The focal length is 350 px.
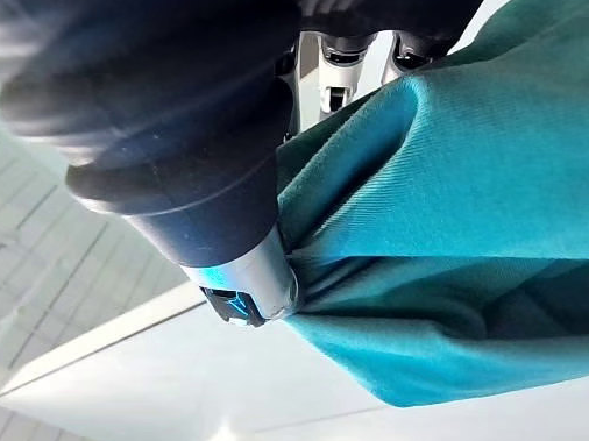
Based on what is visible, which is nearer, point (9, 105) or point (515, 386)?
point (9, 105)

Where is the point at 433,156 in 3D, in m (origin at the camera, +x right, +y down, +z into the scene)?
(0.028, -0.013, 0.071)

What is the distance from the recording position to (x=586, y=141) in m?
0.07

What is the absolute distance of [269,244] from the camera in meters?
0.07

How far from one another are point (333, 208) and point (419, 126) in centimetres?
2.7

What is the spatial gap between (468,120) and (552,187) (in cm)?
2.0

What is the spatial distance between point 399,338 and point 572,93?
67mm

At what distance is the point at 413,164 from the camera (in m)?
0.07

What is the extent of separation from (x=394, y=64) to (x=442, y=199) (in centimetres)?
7.3

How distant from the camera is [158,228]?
0.208 ft

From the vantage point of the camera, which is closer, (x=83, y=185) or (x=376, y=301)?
(x=83, y=185)

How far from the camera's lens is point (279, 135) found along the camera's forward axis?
6.3cm

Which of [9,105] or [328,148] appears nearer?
[9,105]

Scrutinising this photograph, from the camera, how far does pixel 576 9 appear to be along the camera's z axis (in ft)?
0.24

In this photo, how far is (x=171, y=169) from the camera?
56 millimetres

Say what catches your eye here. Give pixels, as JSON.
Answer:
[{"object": "garment", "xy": [480, 217]}]

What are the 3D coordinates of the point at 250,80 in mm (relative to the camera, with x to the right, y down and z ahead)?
(-7, -23, 57)

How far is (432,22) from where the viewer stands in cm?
9.2
